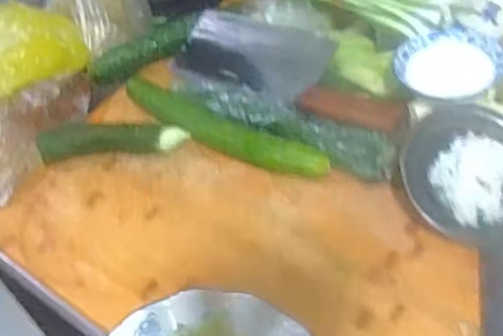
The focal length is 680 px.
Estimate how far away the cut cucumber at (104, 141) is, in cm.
75.8
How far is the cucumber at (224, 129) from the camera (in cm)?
75.5
